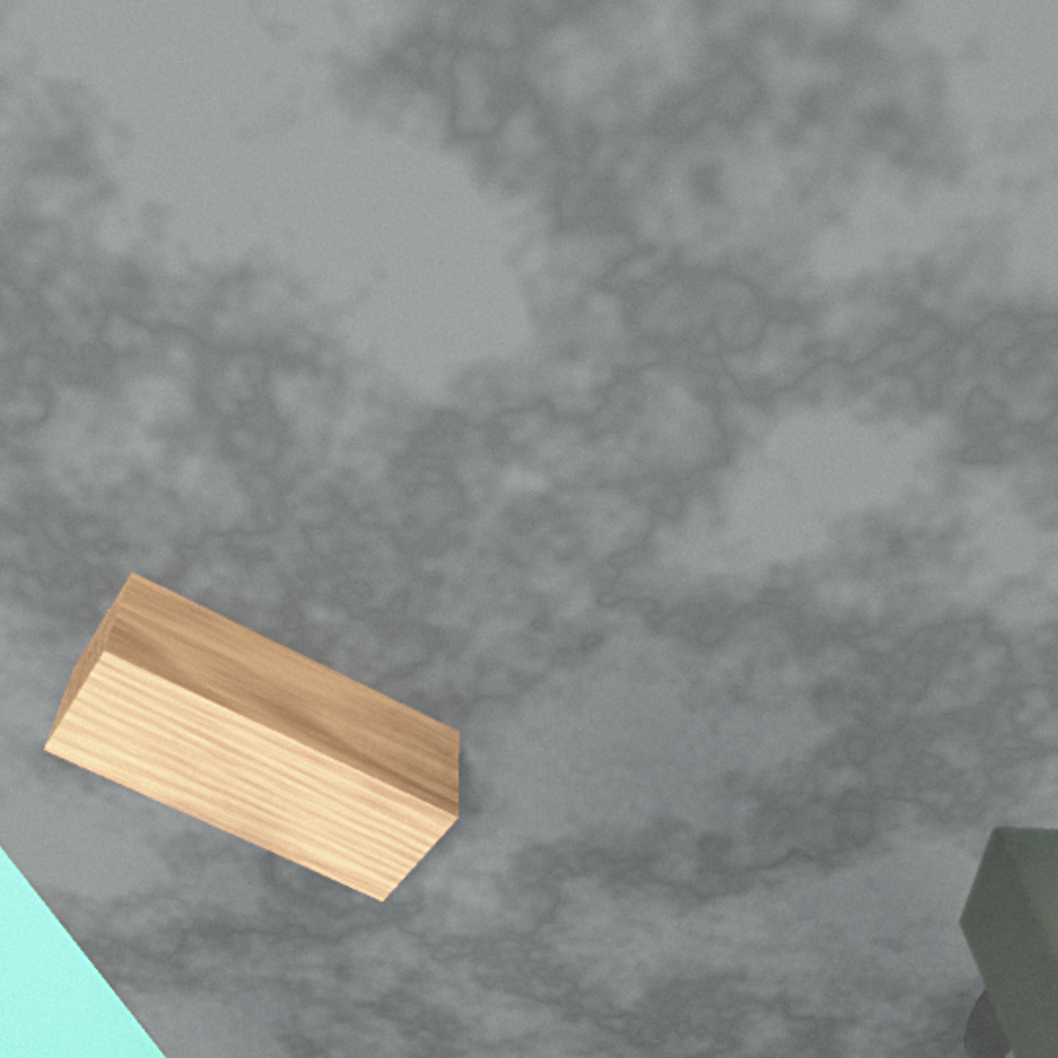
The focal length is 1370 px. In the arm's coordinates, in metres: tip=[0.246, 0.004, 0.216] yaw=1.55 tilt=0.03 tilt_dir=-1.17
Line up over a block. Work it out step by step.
Block: at (257, 739)
Spot straight below the gripper: (428, 281)
Offset right in the picture ≈ -0.029 m
Offset up in the picture ≈ -0.084 m
Picture right, in the arm's axes = (cos(yaw), sin(yaw)) = (cos(1.55), sin(1.55)) = (0.021, 1.000)
Picture up, in the arm's axes = (-sin(yaw), cos(yaw)) = (-1.000, 0.021)
Move = offset right × picture right + offset up × picture up = -0.029 × (0.021, 1.000) + (-0.084) × (-1.000, 0.021) = (0.083, -0.031) m
Goal = tip + move = (0.246, 0.004) + (0.083, -0.031) = (0.329, -0.027) m
Length of the move = √(0.083² + (-0.031)²) = 0.089 m
Already lined up (within 0.02 m)? 0.089 ≥ 0.02, so no
